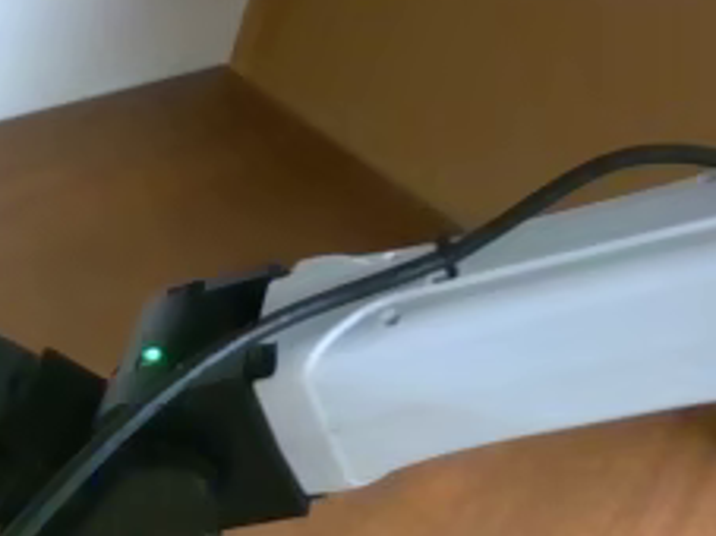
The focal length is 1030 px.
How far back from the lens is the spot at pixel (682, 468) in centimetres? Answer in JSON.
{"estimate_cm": 89.7}
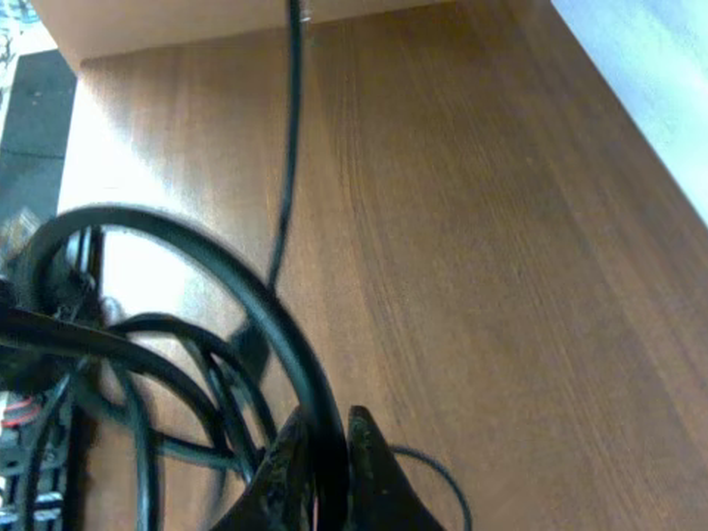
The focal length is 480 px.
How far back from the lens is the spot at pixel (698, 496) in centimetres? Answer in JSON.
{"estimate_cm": 44.9}
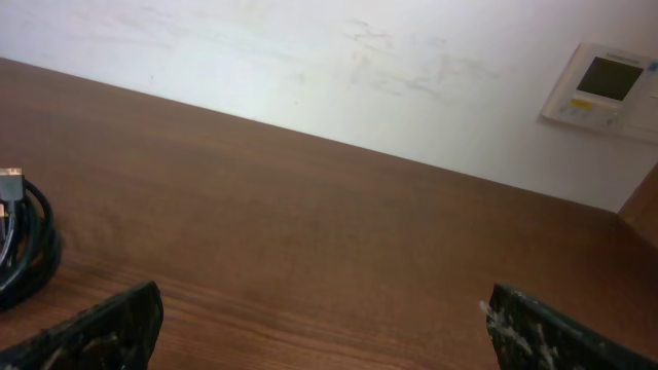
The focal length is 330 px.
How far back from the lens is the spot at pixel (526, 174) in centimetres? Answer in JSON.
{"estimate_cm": 62.5}
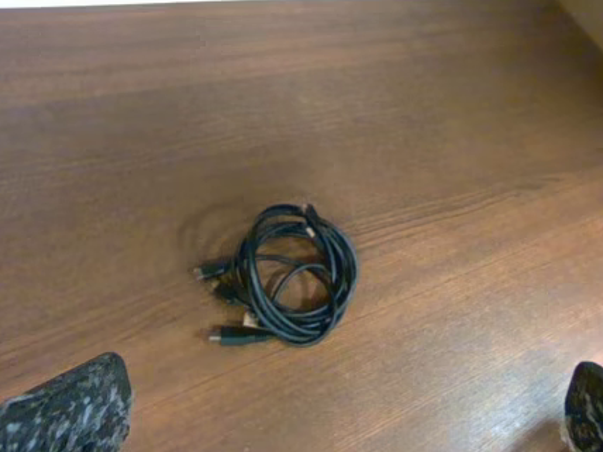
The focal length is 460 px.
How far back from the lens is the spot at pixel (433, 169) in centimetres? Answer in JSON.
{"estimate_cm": 59.4}
